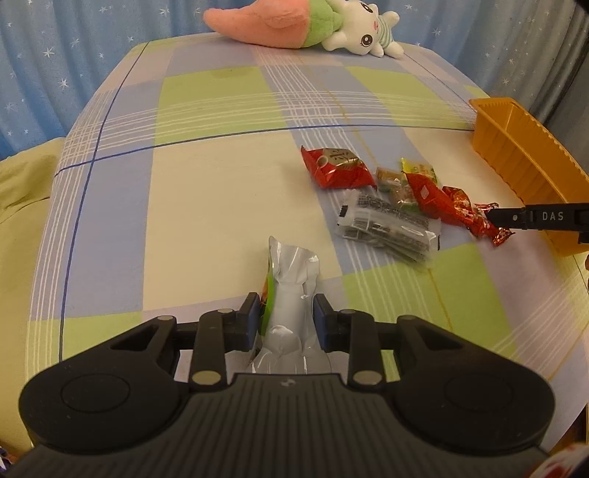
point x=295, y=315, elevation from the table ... 0.037 m
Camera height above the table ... 0.180 m
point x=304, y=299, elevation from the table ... 0.035 m
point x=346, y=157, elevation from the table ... 0.030 m
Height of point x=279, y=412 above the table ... 0.120 m
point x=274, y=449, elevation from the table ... 0.127 m
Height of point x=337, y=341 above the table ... 0.076 m
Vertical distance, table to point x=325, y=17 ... 0.077 m
